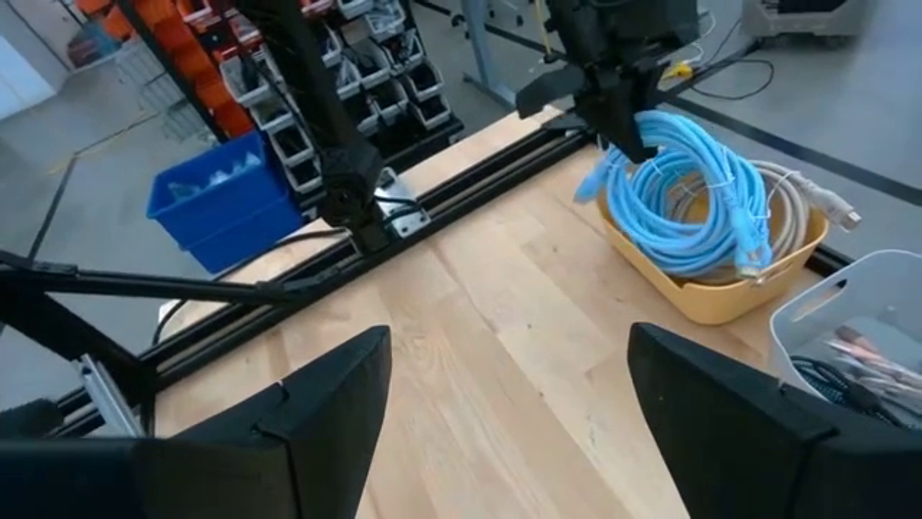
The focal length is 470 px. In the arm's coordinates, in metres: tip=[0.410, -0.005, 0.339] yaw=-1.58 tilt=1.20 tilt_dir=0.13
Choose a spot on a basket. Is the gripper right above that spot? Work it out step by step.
Basket: at (721, 294)
Spot straight below the gripper: below the image
Error right in the image: about 0.133 m
Error up in the image: about 0.215 m
Image right, in the arm's axes = (cos(yaw), sin(yaw)) = (cos(-1.58), sin(-1.58)) = (-0.009, -1.000)
Image up, in the arm's axes = (-sin(yaw), cos(yaw)) = (1.000, -0.009)
Move = error right * image right + error up * image up = 0.133 * (-0.009, -1.000) + 0.215 * (1.000, -0.009) = (0.214, -0.135) m
New position = tip + move = (0.410, -0.005) + (0.214, -0.135) = (0.624, -0.140) m
Length of the move = sqrt(0.214^2 + (-0.135)^2) = 0.253 m
Lined up (within 0.02 m)? 0.253 >= 0.02, so no
